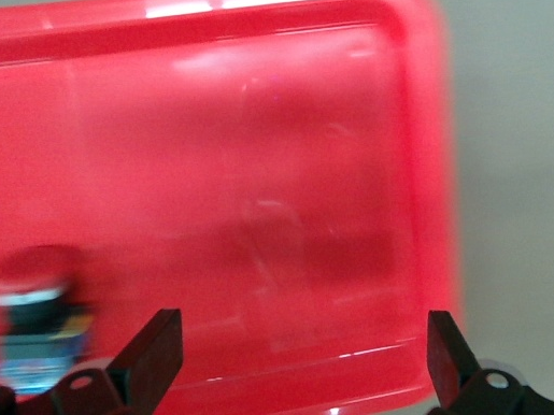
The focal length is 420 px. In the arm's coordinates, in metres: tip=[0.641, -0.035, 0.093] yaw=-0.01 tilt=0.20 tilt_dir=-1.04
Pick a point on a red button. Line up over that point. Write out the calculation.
Red button: at (32, 319)
Going straight down, the gripper lands at: (299, 224)
Gap right in the picture ~ -0.150 m
Gap up in the picture ~ -0.039 m
Picture right, in the arm's axes = (cos(yaw), sin(yaw)) = (cos(-0.01), sin(-0.01)) = (1.000, -0.010)
Picture up, in the arm's axes = (-sin(yaw), cos(yaw)) = (0.010, 1.000)
Move = gap right * picture right + gap up * picture up = -0.150 * (1.000, -0.010) + (-0.039) * (0.010, 1.000) = (-0.150, -0.037) m
New position = tip + move = (0.641, -0.035) + (-0.150, -0.037) = (0.491, -0.072) m
Distance to move = sqrt((-0.150)**2 + (-0.037)**2) = 0.154 m
Lined up before the move (within 0.02 m)? 0.154 >= 0.02, so no
